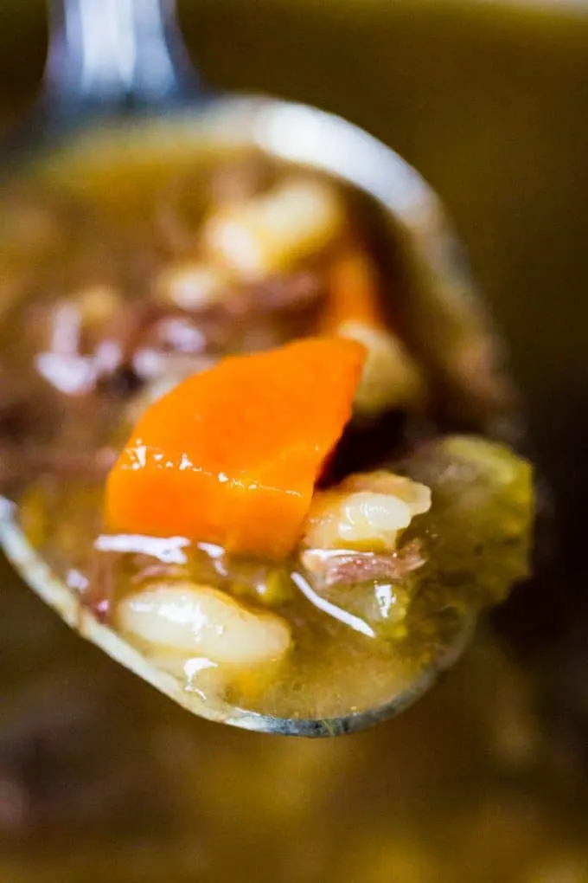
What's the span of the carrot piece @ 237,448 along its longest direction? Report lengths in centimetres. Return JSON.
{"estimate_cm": 1.8}
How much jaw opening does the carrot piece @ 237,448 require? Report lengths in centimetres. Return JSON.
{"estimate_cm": 1.1}
